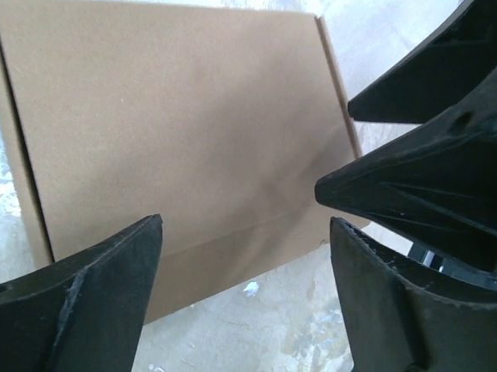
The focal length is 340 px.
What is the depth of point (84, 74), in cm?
15.6
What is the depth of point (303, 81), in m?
0.227
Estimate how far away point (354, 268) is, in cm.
11.0
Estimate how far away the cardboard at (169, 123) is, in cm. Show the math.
True span ≈ 16.5 cm
Edges: (157, 316), (177, 6)
Span in pixels = sqrt((177 - 157)^2 + (316 - 6)^2) = 311 px
Depth = focal length * true span / span in pixels = 340 * 16.5 / 311 = 18.0 cm
